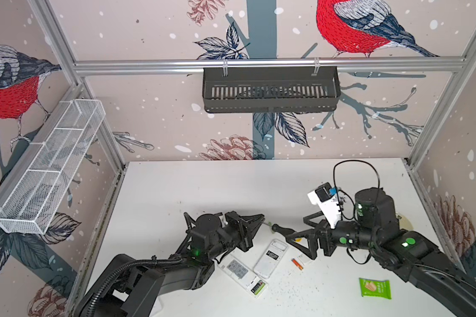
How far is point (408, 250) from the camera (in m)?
0.544
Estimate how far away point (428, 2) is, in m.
0.835
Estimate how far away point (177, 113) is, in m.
1.089
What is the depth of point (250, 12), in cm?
86.7
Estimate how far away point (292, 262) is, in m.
0.950
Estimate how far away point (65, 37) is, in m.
0.880
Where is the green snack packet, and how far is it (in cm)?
(369, 288), 89.0 cm
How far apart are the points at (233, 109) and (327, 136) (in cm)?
44.0
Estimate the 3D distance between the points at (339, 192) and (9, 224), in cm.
71.7
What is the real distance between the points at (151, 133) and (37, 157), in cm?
45.6
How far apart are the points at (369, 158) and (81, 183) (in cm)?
107.6
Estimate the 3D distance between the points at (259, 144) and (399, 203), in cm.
55.8
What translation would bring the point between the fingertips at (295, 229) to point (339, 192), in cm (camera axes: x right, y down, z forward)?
7.7, -8.8, -9.5
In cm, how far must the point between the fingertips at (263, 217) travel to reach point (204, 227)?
21.3
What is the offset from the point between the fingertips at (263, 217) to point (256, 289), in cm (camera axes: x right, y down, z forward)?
-1.8, 21.1, 3.0
